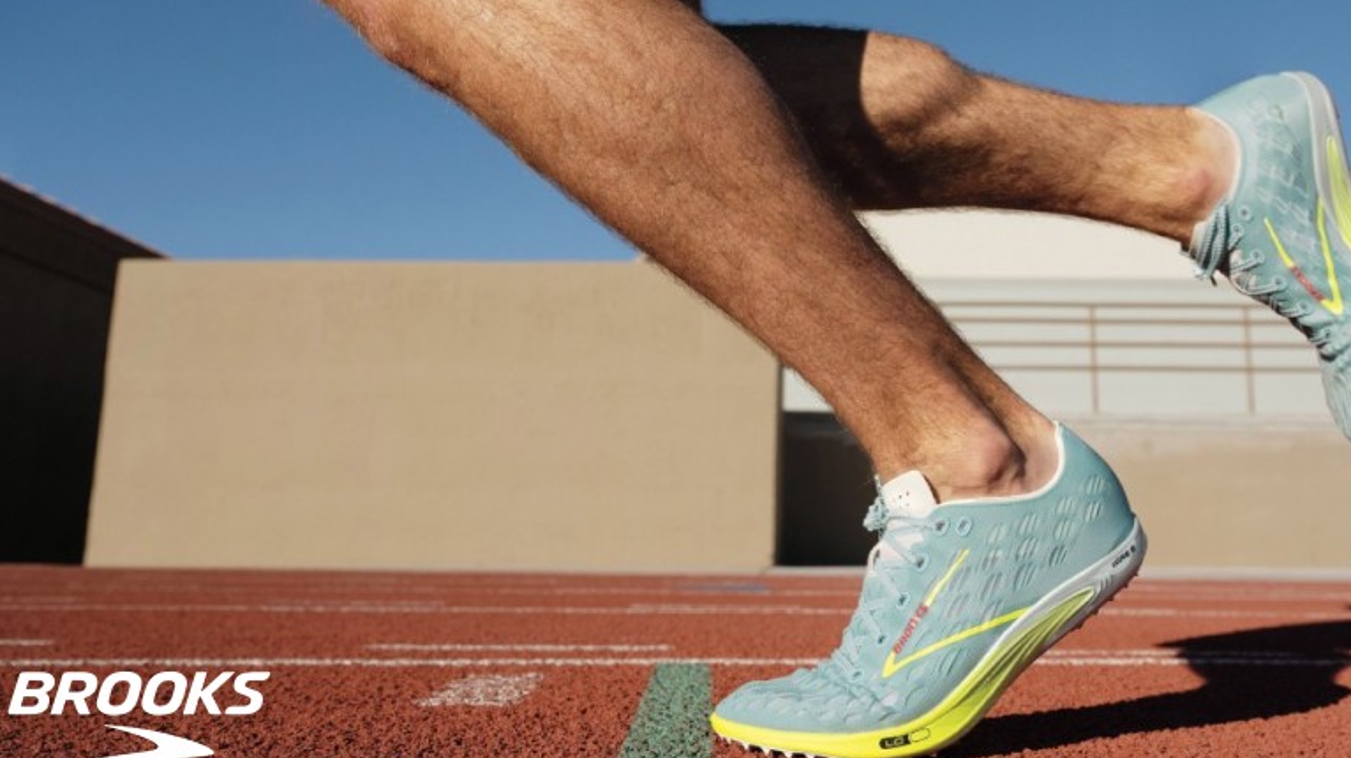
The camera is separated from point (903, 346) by 71.3 cm.
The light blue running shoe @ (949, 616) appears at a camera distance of 75.1 cm.
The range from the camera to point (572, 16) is 66.9 cm.
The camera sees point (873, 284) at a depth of 70.3 cm.
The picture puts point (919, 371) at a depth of 71.9 cm.
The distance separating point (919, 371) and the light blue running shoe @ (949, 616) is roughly 13.3 cm.
